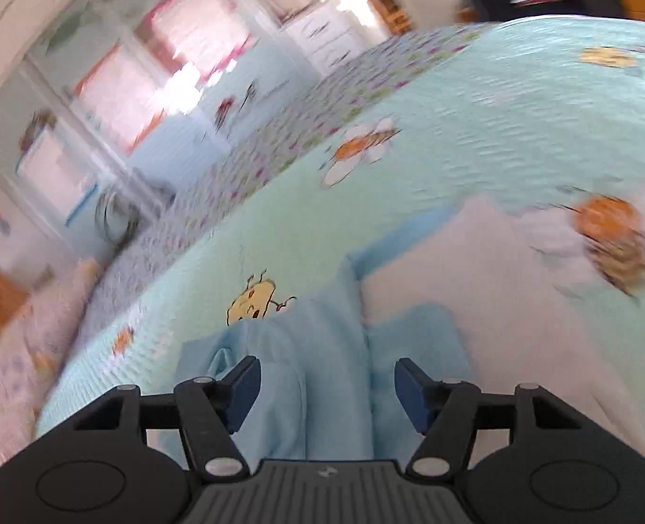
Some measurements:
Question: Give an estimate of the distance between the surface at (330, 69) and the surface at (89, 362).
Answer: around 2.06 m

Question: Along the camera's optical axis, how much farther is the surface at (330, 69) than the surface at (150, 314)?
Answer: around 1.37 m

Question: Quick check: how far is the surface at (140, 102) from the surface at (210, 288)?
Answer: around 1.94 m

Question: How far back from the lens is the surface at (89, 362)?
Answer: around 0.74 m

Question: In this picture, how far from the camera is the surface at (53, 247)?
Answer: around 2.00 m

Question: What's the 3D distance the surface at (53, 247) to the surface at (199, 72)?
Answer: around 1.59 m

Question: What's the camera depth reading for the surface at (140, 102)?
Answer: around 1.84 m

